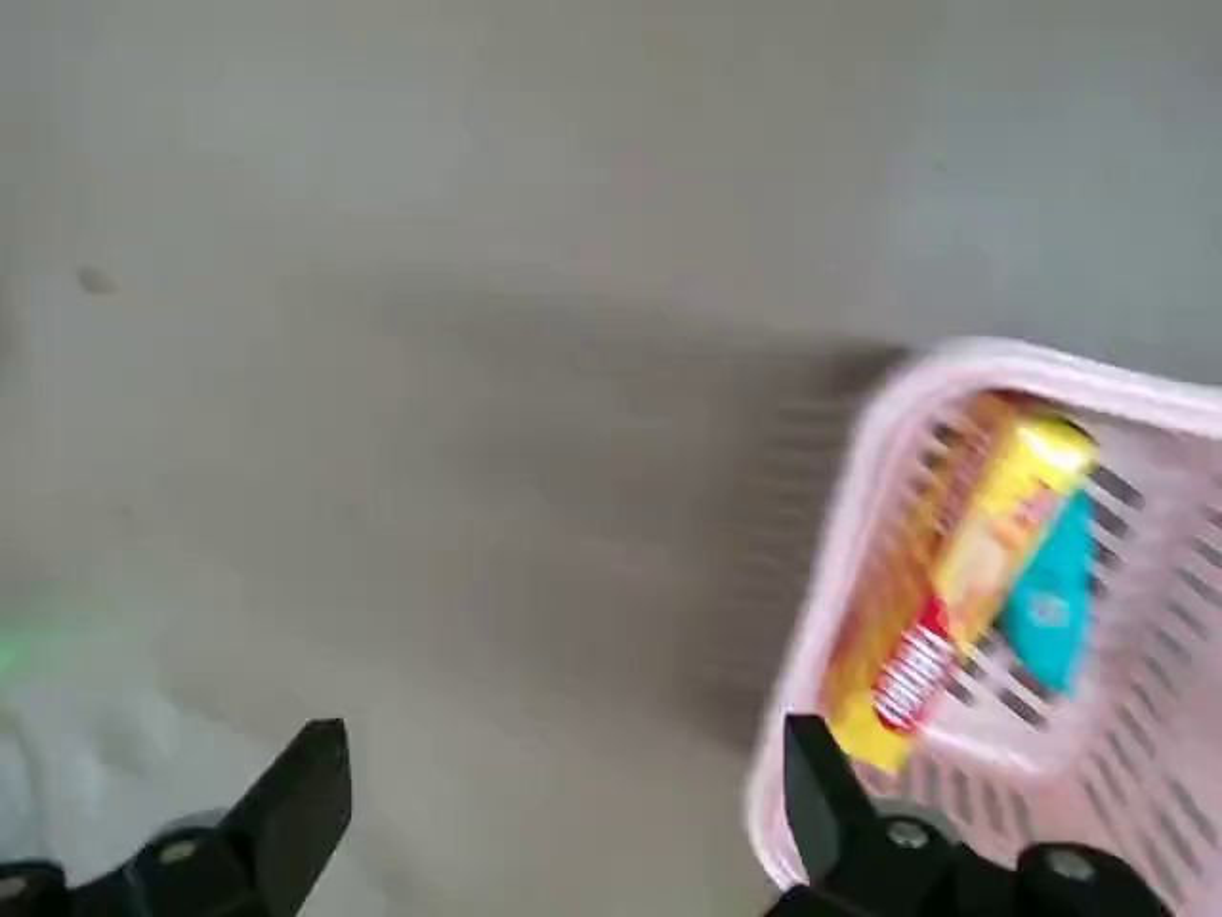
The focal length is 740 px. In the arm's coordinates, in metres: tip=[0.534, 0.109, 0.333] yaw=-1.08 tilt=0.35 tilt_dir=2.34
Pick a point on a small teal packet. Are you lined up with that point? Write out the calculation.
Small teal packet: at (1045, 616)
Going straight down, the gripper lands at: (775, 443)
Offset right in the image ≈ 0.148 m
Offset up in the image ≈ -0.076 m
Image right, in the arm's axes = (cos(yaw), sin(yaw)) = (cos(-1.08), sin(-1.08)) = (0.471, -0.882)
Image up, in the arm's axes = (-sin(yaw), cos(yaw)) = (0.882, 0.471)
Move = offset right × image right + offset up × image up = 0.148 × (0.471, -0.882) + (-0.076) × (0.882, 0.471) = (0.003, -0.166) m
Goal = tip + move = (0.534, 0.109) + (0.003, -0.166) = (0.537, -0.057) m
Length of the move = √(0.003² + (-0.166)²) = 0.166 m
Lined up (within 0.02 m)? 0.166 ≥ 0.02, so no
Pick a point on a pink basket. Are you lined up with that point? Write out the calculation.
Pink basket: at (1104, 768)
Going straight down, the gripper lands at: (775, 443)
Offset right in the image ≈ 0.189 m
Offset up in the image ≈ -0.166 m
Image right, in the arm's axes = (cos(yaw), sin(yaw)) = (cos(-1.08), sin(-1.08)) = (0.471, -0.882)
Image up, in the arm's axes = (-sin(yaw), cos(yaw)) = (0.882, 0.471)
Move = offset right × image right + offset up × image up = 0.189 × (0.471, -0.882) + (-0.166) × (0.882, 0.471) = (-0.057, -0.245) m
Goal = tip + move = (0.534, 0.109) + (-0.057, -0.245) = (0.477, -0.136) m
Length of the move = √((-0.057)² + (-0.245)²) = 0.252 m
Lined up (within 0.02 m)? 0.252 ≥ 0.02, so no
